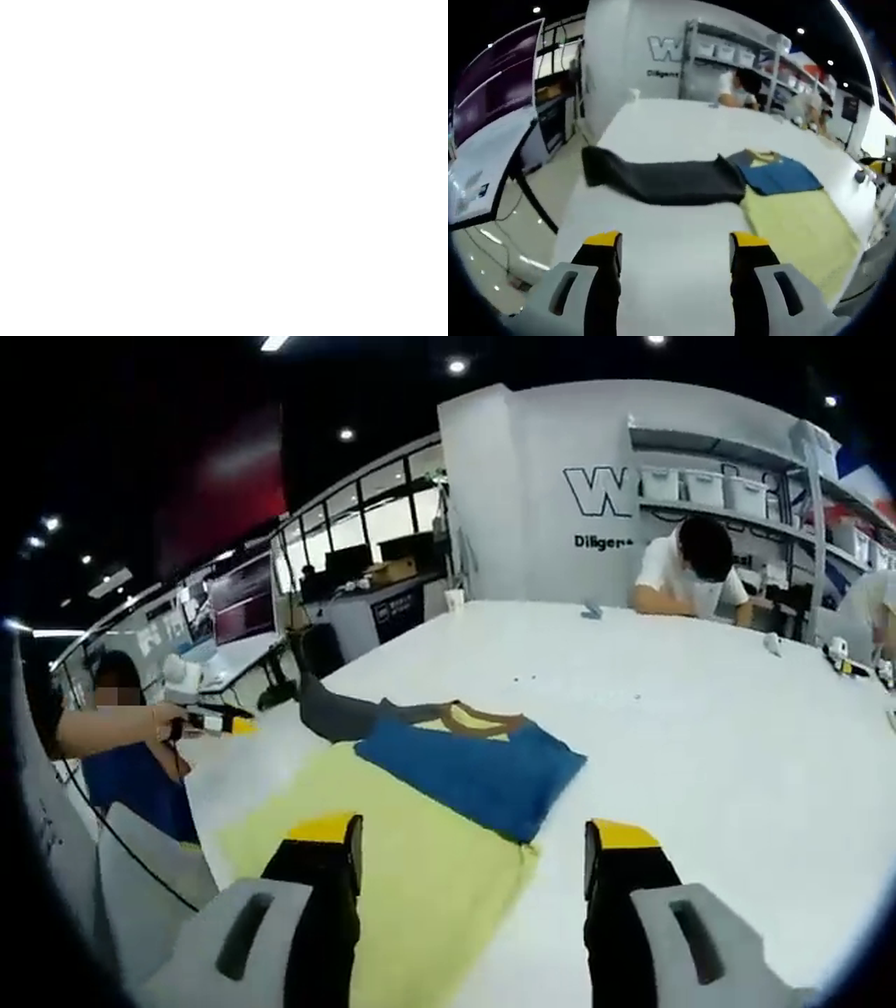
1. Where along the depth axis is the dark grey garment at (658, 181), counting from the camera?
a) 98 inches
b) 22 inches
c) 46 inches
d) 10 inches
d
2. Where along the depth axis is the folded blue garment at (774, 172), counting from the camera?
a) 9 inches
b) 13 inches
b
3. Where along the depth axis is the white table at (672, 133), counting from the camera?
a) 27 inches
b) 18 inches
c) 40 inches
d) 60 inches
b
4. Where along the depth axis is point (736, 120), counting from the camera?
a) 27 inches
b) 49 inches
a
5. Where along the depth axis is point (634, 248), counting from the camera?
a) 4 inches
b) 7 inches
b
